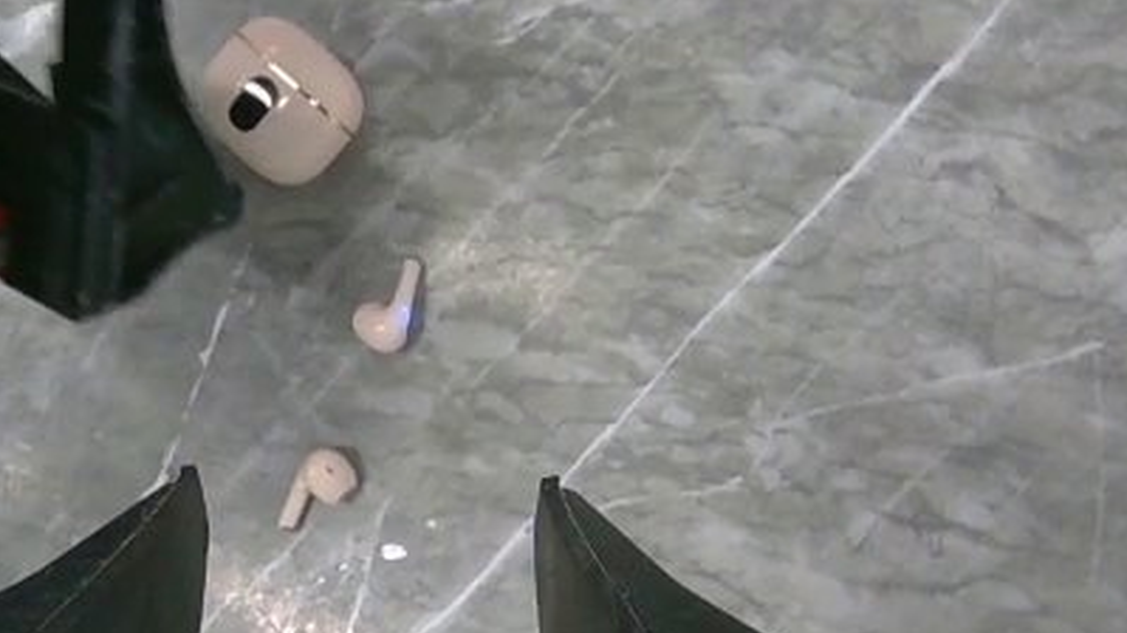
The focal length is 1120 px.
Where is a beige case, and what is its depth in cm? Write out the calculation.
Location: (275, 74)
Endpoints: (221, 49), (337, 152)
Size in the image = √((337 - 221)² + (152 - 49)²) = 155 px
Physical size ≈ 5.2 cm
Depth = focal length × physical size / size in the image = 1120 × 5.2 / 155 = 37.6 cm
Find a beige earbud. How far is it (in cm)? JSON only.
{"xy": [323, 478], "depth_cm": 35.2}
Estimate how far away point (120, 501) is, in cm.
38.1
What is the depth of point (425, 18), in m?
0.37
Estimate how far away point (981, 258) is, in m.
0.32
